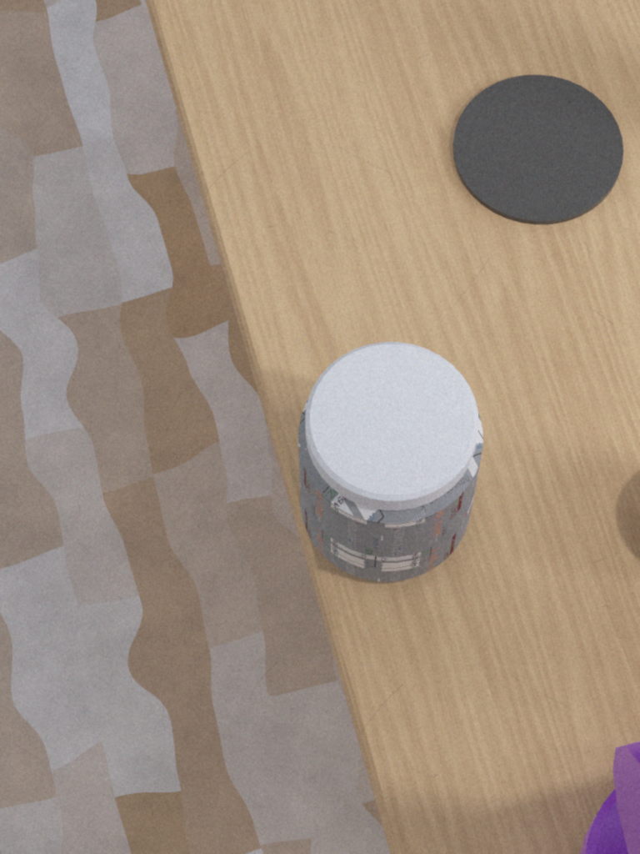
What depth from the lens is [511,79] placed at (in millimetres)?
1014

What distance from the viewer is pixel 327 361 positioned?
95.5cm

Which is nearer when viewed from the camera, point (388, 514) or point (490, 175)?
point (388, 514)

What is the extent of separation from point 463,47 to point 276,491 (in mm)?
676

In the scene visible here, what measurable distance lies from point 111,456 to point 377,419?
33.52 inches

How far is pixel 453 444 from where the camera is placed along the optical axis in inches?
32.49

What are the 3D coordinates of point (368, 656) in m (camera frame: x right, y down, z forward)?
(0.022, 0.105, 0.895)

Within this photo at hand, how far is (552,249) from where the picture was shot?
0.979m

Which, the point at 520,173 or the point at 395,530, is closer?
the point at 395,530

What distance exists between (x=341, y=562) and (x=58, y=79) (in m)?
1.019

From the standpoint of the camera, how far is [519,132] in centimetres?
100.1

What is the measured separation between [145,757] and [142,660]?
80 millimetres

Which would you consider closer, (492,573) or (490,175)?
(492,573)

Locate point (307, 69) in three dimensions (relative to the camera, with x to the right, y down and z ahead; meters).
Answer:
(-0.006, -0.187, 1.022)

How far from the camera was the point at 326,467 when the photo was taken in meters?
0.822

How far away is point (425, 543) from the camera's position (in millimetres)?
865

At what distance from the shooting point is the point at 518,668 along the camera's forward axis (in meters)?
0.892
